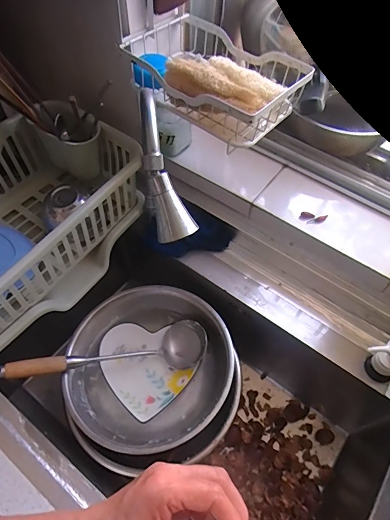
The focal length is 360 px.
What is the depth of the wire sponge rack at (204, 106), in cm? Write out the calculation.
Edges: (129, 36), (279, 124)
True size ≈ 25.8 cm
Size in pixels = √((279 - 129)² + (124 - 36)²) = 174 px
Distance = focal length · true size / size in pixels = 360 · 25.8 / 174 = 53.4 cm
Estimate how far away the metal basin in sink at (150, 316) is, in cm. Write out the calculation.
Edges: (61, 378), (233, 378)
True size ≈ 31.2 cm
Size in pixels = 233 - 61 = 172 px
Distance = focal length · true size / size in pixels = 360 · 31.2 / 172 = 65.3 cm
